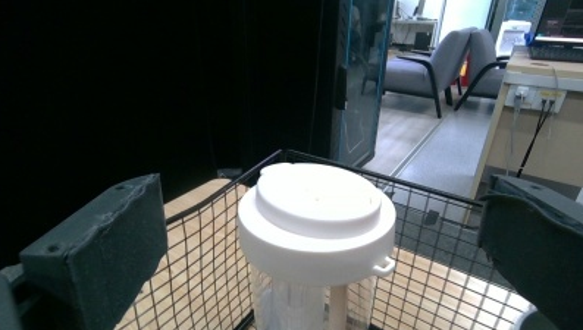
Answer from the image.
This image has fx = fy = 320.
Q: Depth to the spot at pixel (323, 106), please.
A: About 1.35 m.
Q: please estimate depth for the spot at pixel (425, 160)
A: About 2.12 m.
Q: Does the spot at pixel (470, 104) lie beyond 5 m of the camera? Answer yes or no.
A: No.
Q: Is the spot at pixel (522, 49) more than 3 m from where the picture was taken? Answer yes or no.
A: No.
Q: Tell me whether the spot at pixel (210, 277) is closer to the camera than the spot at pixel (407, 106). Answer yes or no.
A: Yes.
Q: Work out how far the spot at pixel (400, 321) is from the camera's viewpoint.
A: About 0.31 m.
Q: How far is the spot at pixel (210, 277) located from the spot at pixel (407, 106)?
A: About 3.25 m.
